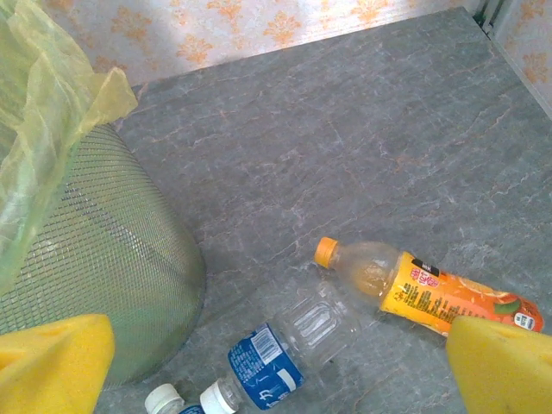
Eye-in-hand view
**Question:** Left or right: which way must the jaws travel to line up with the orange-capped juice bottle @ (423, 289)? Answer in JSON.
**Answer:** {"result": "right"}

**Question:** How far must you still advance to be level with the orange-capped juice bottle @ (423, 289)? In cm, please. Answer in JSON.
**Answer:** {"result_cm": 17.2}

